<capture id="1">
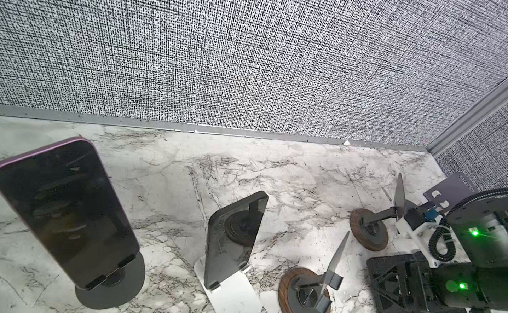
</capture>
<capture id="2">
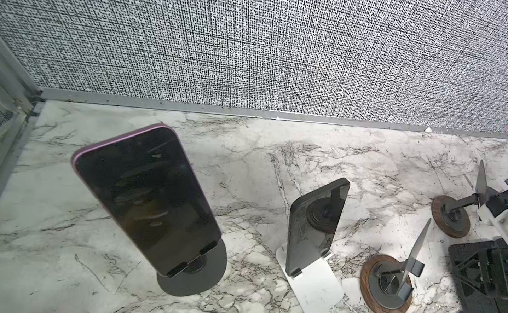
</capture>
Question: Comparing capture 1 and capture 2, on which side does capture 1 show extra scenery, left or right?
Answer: Right.

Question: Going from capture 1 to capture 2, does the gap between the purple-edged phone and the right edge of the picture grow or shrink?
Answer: Shrink.

